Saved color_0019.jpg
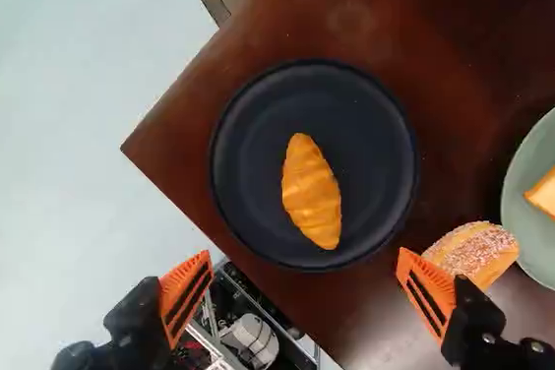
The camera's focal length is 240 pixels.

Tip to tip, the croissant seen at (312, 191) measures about 122 mm.
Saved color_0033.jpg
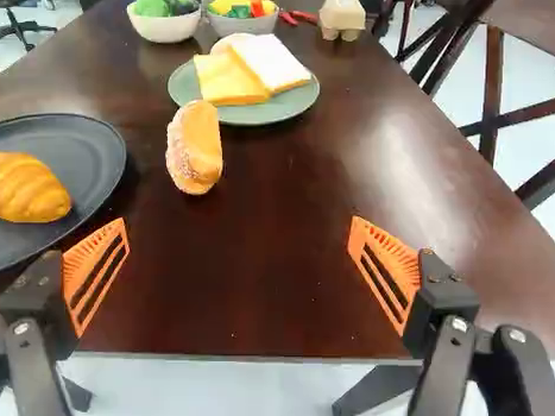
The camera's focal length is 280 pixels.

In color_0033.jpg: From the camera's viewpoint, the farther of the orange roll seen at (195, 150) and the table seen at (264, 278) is the orange roll.
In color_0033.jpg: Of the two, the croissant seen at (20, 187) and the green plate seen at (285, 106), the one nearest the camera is the croissant.
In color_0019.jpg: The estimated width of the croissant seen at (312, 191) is 67 mm.
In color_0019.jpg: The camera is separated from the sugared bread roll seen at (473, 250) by 256 mm.
